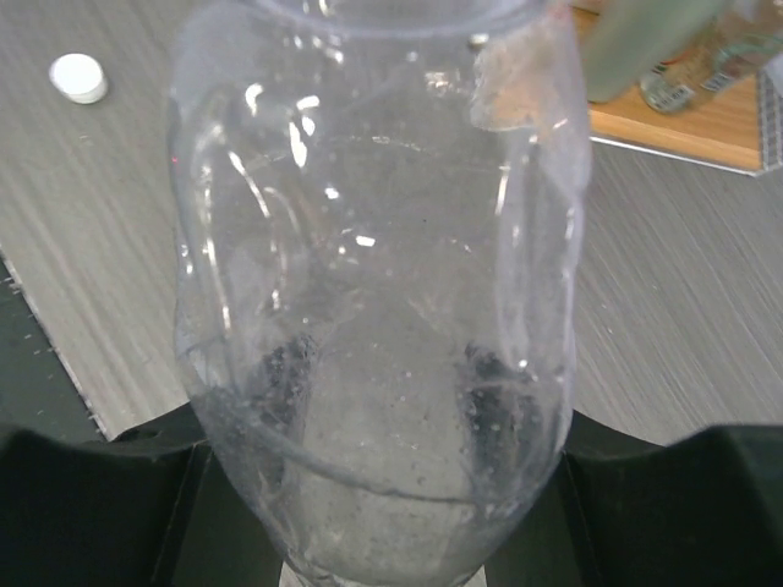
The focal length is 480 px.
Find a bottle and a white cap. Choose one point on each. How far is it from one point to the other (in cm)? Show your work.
Bottle: pixel (743, 39), depth ≈ 35.2 cm
White cap: pixel (77, 76), depth ≈ 33.1 cm
Offset in the image plane ≈ 48.1 cm
Depth offset = 35.2 − 33.1 = 2.1 cm
Straight-line distance = √(offset in the image plane² + depth offset²) = √(48.1² + 2.1²) = 48.1 cm
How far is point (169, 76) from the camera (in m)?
0.360
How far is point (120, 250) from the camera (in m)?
0.333
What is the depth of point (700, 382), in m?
0.424
